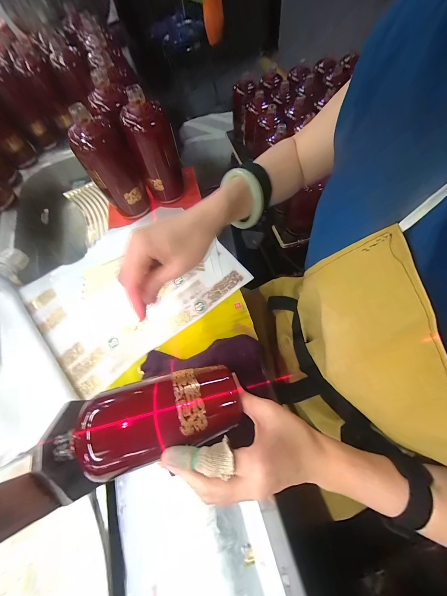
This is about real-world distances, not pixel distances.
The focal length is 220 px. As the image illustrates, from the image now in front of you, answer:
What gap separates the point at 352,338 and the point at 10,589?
1.615ft

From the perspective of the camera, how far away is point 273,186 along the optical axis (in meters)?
0.306

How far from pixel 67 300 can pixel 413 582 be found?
29.35 inches

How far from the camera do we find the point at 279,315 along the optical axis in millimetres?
436

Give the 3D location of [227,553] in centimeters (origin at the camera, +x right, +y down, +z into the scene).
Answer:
(0.5, 30.7, 26.3)

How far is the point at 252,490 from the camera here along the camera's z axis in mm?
197

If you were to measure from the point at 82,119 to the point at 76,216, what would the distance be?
15.87 inches

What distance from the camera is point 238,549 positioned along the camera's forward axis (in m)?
0.264

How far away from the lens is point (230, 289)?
0.394 m

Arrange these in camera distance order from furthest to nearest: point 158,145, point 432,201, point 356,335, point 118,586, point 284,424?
point 158,145
point 118,586
point 284,424
point 356,335
point 432,201

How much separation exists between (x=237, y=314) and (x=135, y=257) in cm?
20.8

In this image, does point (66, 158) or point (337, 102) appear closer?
point (337, 102)

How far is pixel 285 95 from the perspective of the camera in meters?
0.728

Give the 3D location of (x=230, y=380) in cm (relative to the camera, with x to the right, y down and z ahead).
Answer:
(0.9, 10.2, 27.2)

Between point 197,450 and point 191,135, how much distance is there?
49.26 inches

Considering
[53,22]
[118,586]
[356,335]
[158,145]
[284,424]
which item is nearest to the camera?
[356,335]

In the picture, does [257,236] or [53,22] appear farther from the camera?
[53,22]

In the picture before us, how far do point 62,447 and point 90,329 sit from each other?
0.207 m

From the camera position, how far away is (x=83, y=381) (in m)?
0.354

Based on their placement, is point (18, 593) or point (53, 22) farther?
point (53, 22)

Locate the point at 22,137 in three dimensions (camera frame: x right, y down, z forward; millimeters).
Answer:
(-534, -425, 581)

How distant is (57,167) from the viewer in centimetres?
61.0

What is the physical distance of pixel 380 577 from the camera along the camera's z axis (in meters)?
0.361
